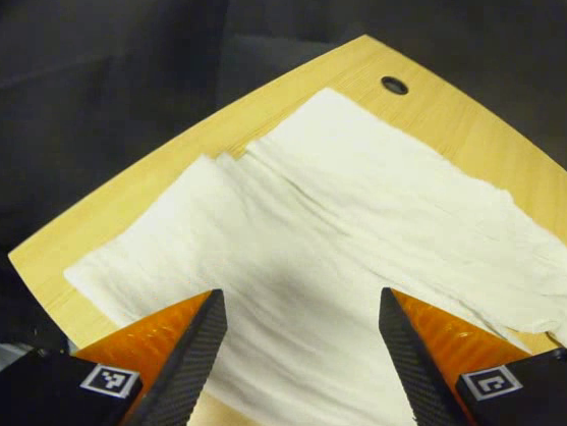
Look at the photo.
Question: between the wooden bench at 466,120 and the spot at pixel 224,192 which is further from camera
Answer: the wooden bench at 466,120

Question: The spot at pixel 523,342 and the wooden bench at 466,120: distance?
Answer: around 17.6 inches

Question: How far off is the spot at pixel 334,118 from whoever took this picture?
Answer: around 17.7 inches

